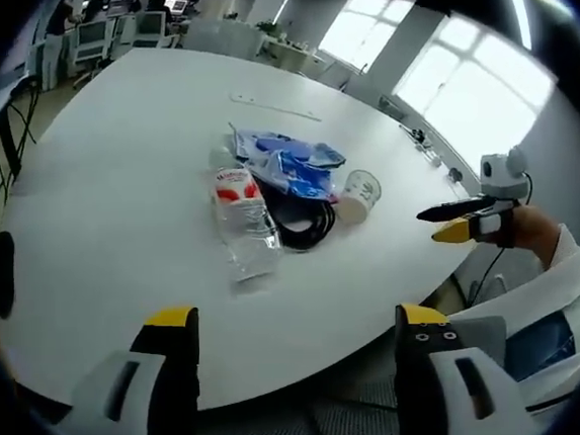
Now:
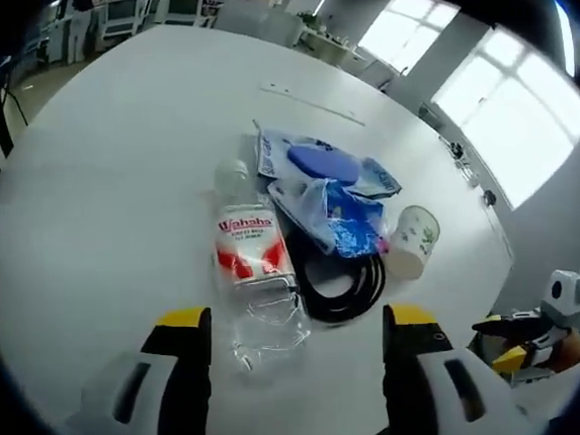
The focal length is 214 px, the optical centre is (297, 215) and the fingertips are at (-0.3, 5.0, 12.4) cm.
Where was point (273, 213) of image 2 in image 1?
[249, 173]
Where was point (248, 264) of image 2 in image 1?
[238, 195]
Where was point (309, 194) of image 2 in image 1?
[270, 163]
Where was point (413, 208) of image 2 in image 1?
[356, 172]
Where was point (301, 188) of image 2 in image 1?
[265, 161]
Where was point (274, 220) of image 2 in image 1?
[250, 175]
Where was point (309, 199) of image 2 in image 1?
[270, 165]
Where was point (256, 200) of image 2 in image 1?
[238, 164]
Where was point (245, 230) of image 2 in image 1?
[233, 177]
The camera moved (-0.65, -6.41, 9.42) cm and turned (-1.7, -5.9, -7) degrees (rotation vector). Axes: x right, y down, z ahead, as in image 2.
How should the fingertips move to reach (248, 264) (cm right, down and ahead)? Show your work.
In image 1: (238, 195)
Lens distortion: small
Without the rotation = (238, 195) rotated by (1.7, 5.9, 7) degrees = (264, 184)
Shift in y = 184 − 264 = -80 px
Pixels from centre = 184 − 215 = -31 px
Depth = (focal length × move down − pixels from centre × move ahead) / shift = (214 × (-6.41) − (-31) × 9.42) / (-80) = (-1371.74 − (-292.02)) / (-80) = -1079.72 / (-80) = 13.5 cm
Right of the camera ≈ -3.2 cm
Down from the camera ≈ 3.2 cm
From the fingertips = (right, down, depth) − fingertips = (-3.2, 3.2, 13.5) − (-0.3, 5.0, 12.4) = (-2.9, -1.8, 1.1) cm
Between the fingers? maybe
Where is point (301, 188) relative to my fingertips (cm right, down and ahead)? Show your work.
In image 1: (265, 161)
Lens distortion: small
Without the rotation = (265, 161) rotated by (1.7, 5.9, 7) degrees = (294, 153)
Shift in y = 153 − 188 = -35 px
Pixels from centre = 153 − 215 = -62 px
Depth = (focal length × move down − pixels from centre × move ahead) / shift = (214 × (-6.41) − (-62) × 9.42) / (-35) = (-1371.74 − (-584.04)) / (-35) = -787.7 / (-35) = 22.5 cm
Right of the camera = (x − centre x) × depth / focal length = (301 − 297) × 22.5 / 214 = 0.4 cm
Down from the camera = (y − centre y) × depth / focal length = (188 − 215) × 22.5 / 214 = -2.8 cm
From the fingertips = (right, down, depth) − fingertips = (0.4, -2.8, 22.5) − (-0.3, 5.0, 12.4) = (0.7, -7.8, 10.1) cm
Between the fingers? no
